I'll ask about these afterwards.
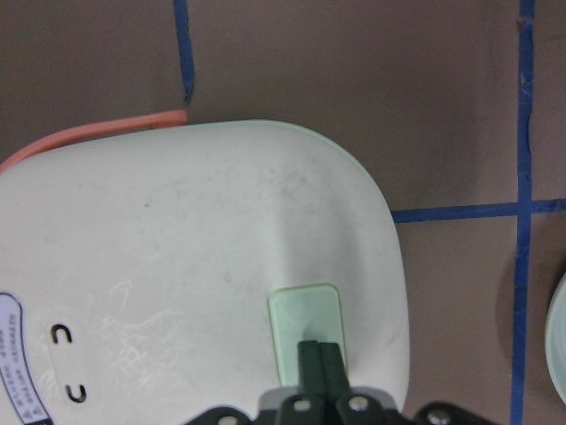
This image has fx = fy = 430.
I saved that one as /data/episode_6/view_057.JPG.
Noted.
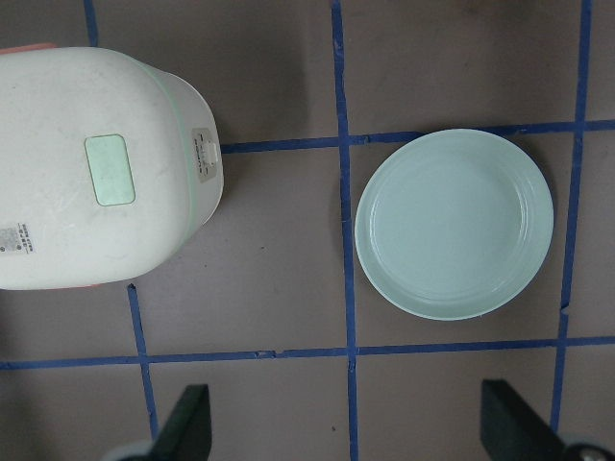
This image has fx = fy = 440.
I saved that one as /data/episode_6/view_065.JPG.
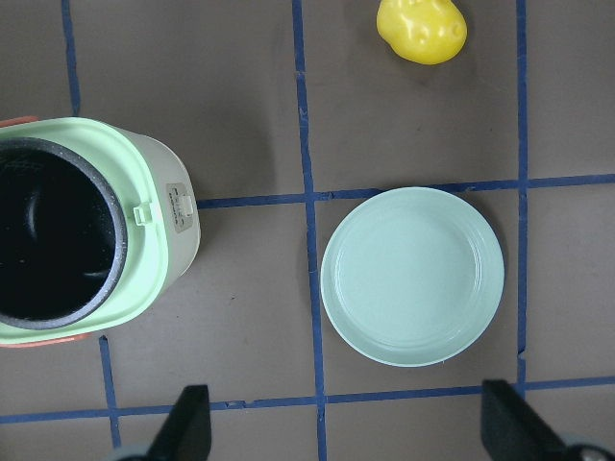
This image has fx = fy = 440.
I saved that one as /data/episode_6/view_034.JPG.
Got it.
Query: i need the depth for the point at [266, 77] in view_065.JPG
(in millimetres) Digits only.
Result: 450
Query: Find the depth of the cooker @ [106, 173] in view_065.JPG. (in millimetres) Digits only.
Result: 289
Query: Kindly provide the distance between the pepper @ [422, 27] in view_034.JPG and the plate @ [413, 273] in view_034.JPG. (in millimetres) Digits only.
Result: 258
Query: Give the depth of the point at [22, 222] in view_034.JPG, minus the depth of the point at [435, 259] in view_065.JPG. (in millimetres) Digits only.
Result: -121
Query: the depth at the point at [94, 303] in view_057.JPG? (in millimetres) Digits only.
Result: 161
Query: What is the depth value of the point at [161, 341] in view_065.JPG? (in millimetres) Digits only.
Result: 524
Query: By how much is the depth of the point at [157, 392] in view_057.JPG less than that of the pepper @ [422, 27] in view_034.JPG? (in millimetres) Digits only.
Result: 265
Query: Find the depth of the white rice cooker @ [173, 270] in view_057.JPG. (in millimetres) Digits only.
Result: 156
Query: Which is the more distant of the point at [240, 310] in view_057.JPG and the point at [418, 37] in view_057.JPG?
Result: point at [418, 37] in view_057.JPG
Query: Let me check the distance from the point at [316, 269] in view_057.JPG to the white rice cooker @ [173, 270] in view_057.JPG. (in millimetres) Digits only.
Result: 52
